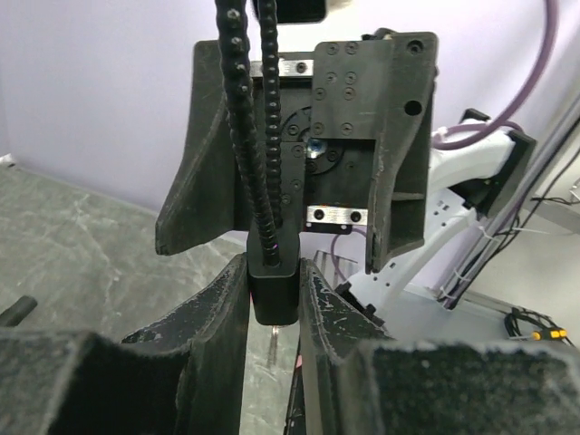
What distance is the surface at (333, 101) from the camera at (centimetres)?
19.9 centimetres
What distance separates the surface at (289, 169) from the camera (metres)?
0.203 metres
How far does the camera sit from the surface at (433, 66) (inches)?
6.9 inches
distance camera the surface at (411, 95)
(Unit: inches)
6.8 inches
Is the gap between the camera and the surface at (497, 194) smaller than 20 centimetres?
no
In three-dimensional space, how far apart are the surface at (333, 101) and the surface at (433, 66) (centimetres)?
5.0 centimetres
